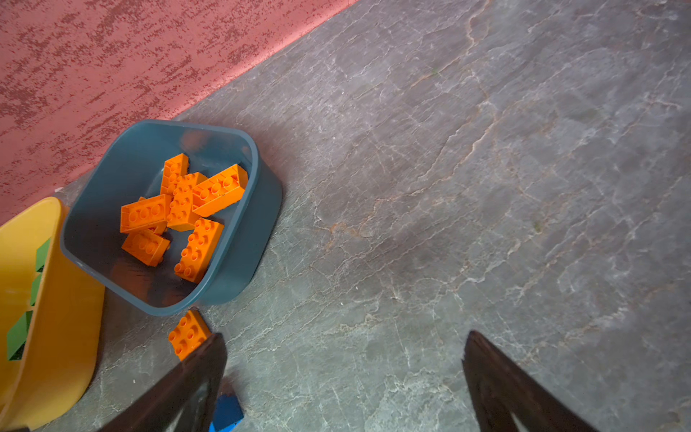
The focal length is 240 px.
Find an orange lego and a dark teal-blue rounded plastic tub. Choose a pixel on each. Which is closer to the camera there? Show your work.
Orange lego: pixel (219, 192), depth ≈ 27.5 cm
Dark teal-blue rounded plastic tub: pixel (126, 177), depth ≈ 31.7 cm
Depths: 27.5 < 31.7
Closer to the camera: orange lego
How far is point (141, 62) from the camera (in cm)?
35.6
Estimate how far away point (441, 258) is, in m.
0.20
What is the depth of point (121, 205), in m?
0.32
